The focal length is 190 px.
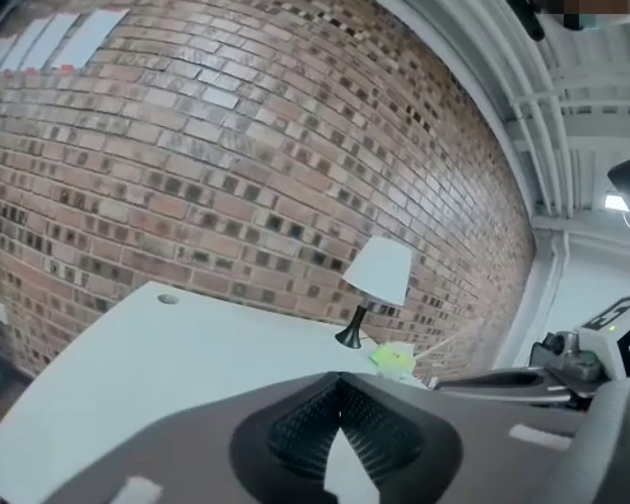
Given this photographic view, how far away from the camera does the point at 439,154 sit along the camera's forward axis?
829mm

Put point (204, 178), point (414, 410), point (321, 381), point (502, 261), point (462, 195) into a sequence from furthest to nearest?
point (502, 261)
point (462, 195)
point (204, 178)
point (321, 381)
point (414, 410)

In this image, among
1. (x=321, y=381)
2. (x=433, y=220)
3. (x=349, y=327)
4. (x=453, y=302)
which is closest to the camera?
(x=321, y=381)

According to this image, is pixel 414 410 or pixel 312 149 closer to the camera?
pixel 414 410

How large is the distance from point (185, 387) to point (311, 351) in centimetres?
31.3

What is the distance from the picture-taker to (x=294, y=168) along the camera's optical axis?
0.61 metres

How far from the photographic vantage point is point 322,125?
61.7 cm

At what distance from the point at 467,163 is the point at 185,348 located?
59.27 inches

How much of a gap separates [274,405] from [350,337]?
572mm

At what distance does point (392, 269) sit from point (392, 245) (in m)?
0.07

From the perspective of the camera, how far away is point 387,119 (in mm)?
699

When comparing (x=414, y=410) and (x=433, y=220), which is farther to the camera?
(x=433, y=220)

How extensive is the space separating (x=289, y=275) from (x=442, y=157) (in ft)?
3.13

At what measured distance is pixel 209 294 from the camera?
1.859 feet

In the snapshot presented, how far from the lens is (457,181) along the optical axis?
90.4 centimetres

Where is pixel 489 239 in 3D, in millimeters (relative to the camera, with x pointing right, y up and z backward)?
(1315, 133, -1139)

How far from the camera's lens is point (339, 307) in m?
0.74

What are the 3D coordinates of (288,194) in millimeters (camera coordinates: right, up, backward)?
(-86, 186, -615)

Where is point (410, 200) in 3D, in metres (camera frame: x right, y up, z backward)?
(0.419, 0.239, -0.793)

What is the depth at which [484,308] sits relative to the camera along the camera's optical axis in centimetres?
129.3

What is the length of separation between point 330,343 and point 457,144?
1233mm

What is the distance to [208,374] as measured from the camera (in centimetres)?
26.0

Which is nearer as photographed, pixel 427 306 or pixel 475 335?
pixel 427 306
